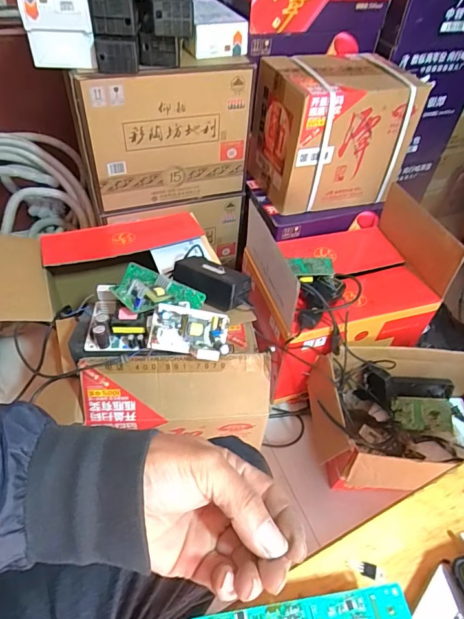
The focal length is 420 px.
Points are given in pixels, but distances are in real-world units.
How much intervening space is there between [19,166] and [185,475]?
3.951ft

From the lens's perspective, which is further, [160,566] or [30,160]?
[30,160]

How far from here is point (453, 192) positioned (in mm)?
1552

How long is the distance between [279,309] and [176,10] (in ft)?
1.95

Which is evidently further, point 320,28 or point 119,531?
point 320,28

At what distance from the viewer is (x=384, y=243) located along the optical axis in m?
1.09

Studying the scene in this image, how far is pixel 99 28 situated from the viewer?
78.0 centimetres

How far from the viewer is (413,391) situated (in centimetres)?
100.6

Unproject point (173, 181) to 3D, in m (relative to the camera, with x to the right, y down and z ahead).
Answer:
(-0.144, -0.314, 1.027)

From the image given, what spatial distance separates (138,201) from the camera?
1.03m

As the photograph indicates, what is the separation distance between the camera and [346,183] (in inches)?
40.19

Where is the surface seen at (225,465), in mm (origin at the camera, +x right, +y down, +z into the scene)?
(-4, 95, 254)

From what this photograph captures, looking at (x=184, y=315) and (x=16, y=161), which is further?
(x=16, y=161)

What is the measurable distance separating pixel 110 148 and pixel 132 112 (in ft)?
0.31

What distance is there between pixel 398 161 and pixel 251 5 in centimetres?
47.8

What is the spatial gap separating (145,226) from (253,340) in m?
0.46

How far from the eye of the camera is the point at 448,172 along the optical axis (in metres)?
1.47

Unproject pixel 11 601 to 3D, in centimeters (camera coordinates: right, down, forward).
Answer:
(-18.9, 25.1, 35.8)

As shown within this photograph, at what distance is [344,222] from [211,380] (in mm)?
599

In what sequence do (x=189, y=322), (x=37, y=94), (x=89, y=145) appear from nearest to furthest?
1. (x=189, y=322)
2. (x=89, y=145)
3. (x=37, y=94)

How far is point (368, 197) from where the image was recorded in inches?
41.95

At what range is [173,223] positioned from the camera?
43.12 inches

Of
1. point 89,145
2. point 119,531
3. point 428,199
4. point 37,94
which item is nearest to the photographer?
point 119,531
